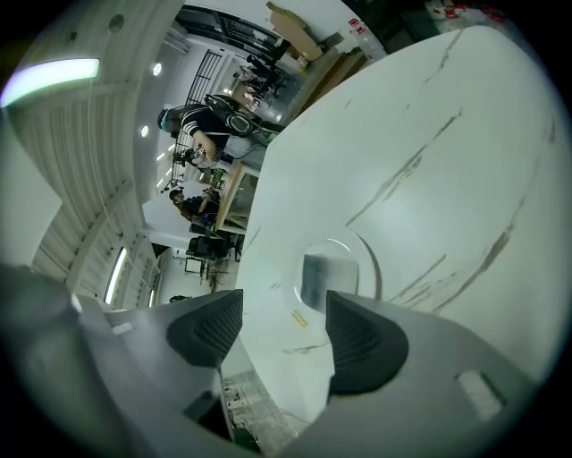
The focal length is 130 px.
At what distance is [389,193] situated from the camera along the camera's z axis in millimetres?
121

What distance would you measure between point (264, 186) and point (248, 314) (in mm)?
416

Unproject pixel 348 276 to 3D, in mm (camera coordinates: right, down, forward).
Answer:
(76, 58, 146)

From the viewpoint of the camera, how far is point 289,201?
0.297 m

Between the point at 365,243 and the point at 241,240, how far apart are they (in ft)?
10.530

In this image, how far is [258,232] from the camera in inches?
16.00

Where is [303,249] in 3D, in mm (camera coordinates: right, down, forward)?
(34, 36, 226)

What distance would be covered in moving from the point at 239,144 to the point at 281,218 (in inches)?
40.63

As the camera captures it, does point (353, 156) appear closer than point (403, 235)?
No

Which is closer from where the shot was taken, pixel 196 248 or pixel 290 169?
pixel 290 169

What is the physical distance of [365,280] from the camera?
0.127 m

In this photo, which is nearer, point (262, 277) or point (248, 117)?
point (262, 277)

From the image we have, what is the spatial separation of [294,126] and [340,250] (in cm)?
39.0

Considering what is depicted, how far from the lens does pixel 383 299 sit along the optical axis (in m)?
0.106

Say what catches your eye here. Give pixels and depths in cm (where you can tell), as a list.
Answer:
- block (317, 274)
- plate (370, 267): 12.5 cm

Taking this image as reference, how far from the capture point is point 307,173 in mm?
260

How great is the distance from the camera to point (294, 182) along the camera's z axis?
29.3 centimetres

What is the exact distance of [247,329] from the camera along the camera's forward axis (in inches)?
13.97
